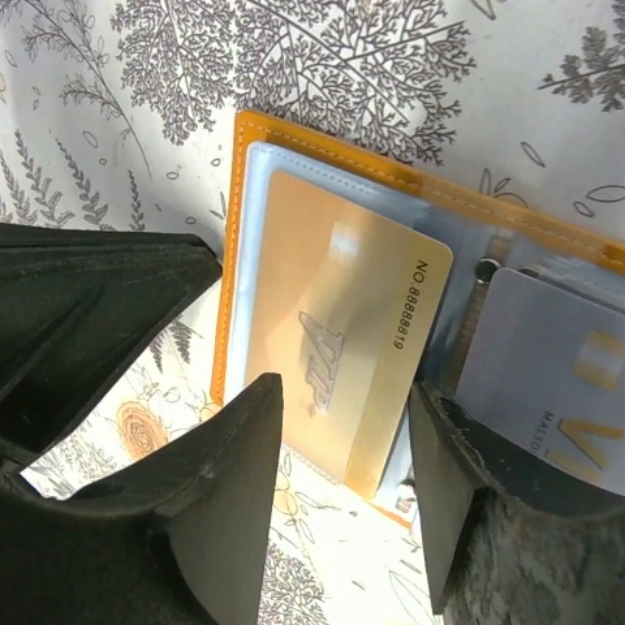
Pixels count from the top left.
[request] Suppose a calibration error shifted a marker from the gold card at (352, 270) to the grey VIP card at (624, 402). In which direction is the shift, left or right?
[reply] Right
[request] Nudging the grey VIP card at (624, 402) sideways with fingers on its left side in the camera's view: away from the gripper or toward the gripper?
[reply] Away from the gripper
